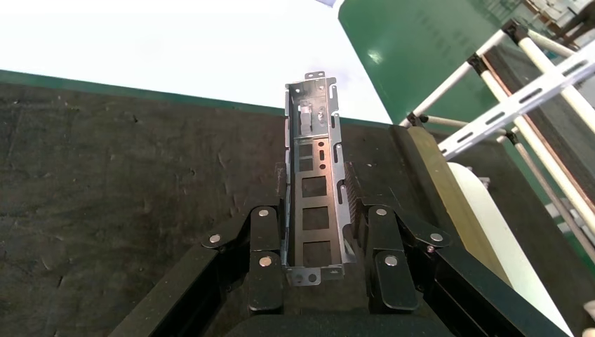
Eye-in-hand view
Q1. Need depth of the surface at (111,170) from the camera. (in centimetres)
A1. ~19.1 cm.

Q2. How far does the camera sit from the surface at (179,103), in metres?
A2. ~0.244 m.

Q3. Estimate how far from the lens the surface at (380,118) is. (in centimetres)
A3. ~61.4 cm.

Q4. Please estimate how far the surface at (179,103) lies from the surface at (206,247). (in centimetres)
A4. ~17.4 cm.

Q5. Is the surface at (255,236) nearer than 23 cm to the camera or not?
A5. Yes.

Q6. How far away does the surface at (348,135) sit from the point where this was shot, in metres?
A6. ~0.320 m.

